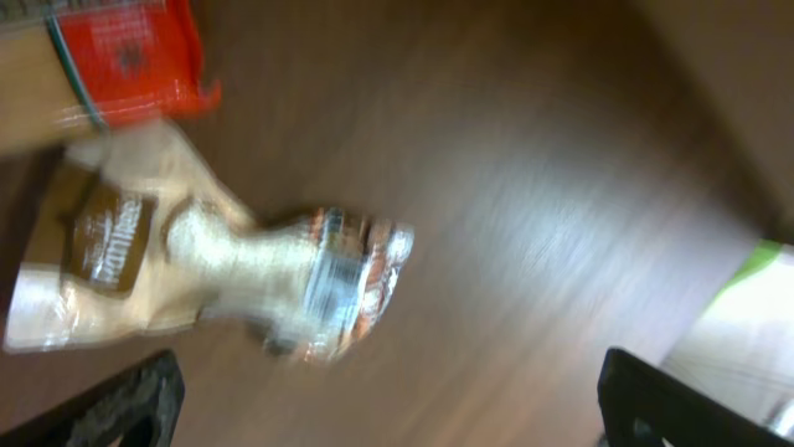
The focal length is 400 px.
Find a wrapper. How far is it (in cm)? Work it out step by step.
Location: (153, 256)
Edges: (32, 234), (410, 246)
Apparent span = √((410 − 32)² + (246 − 234)²) = 378 px
Real span ≈ 22.3 cm
Depth = focal length × real span ÷ apparent span = 400 × 22.3 ÷ 378 = 23.6 cm
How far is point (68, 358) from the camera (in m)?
0.266
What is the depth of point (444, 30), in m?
0.276
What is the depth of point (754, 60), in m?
0.318
